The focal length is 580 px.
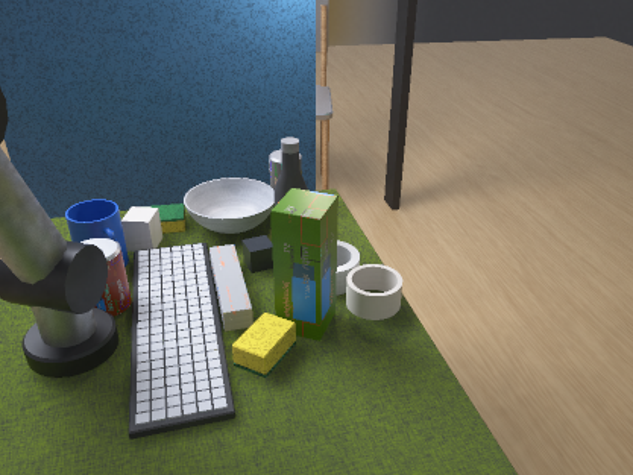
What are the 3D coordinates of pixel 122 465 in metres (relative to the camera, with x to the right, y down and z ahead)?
(-0.230, 0.271, 0.707)

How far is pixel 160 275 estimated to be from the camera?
1.017 metres

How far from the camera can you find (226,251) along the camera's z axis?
1.046m

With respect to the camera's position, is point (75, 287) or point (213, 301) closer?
point (75, 287)

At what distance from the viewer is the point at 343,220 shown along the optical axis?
3.998 feet

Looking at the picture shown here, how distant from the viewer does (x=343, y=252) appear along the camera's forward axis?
104.4 centimetres

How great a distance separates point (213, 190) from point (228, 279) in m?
0.330

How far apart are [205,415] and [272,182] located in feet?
1.898

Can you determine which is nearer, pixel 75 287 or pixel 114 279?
pixel 75 287

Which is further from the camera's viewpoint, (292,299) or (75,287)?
(292,299)

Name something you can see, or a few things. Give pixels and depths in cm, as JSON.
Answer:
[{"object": "bowl", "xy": [229, 204], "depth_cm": 125.1}, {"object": "sponge", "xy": [264, 345], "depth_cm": 82.6}, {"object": "cube", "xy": [258, 254], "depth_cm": 103.8}, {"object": "block", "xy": [141, 228], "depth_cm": 108.7}]

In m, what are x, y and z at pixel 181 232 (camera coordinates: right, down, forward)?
(-0.266, -0.009, 1.174)

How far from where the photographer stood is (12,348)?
2.909 feet

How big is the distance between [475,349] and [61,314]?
1.385m

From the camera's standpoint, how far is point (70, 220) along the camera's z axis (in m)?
0.997

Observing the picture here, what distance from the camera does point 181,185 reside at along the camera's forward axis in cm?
150.6

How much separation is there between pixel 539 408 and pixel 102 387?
128.4cm

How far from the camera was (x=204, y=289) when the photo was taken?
3.224 ft
